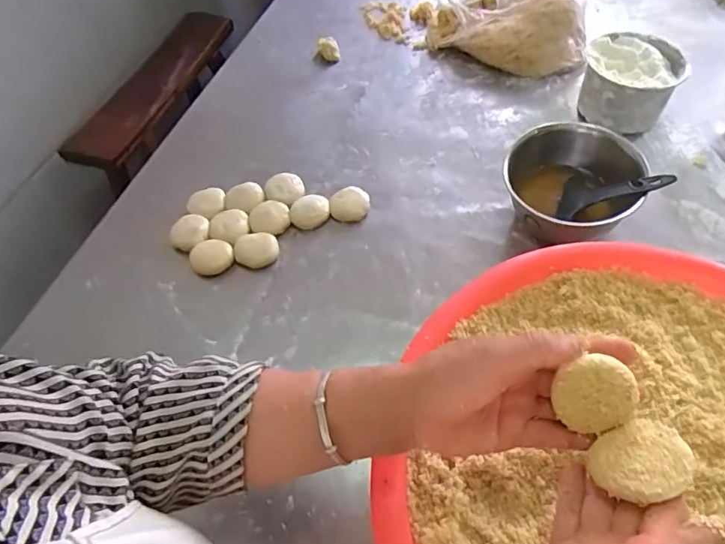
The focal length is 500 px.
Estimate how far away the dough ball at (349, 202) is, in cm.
72.6
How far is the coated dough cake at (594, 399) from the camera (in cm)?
35.4
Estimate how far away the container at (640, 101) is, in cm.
79.3
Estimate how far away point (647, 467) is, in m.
0.322
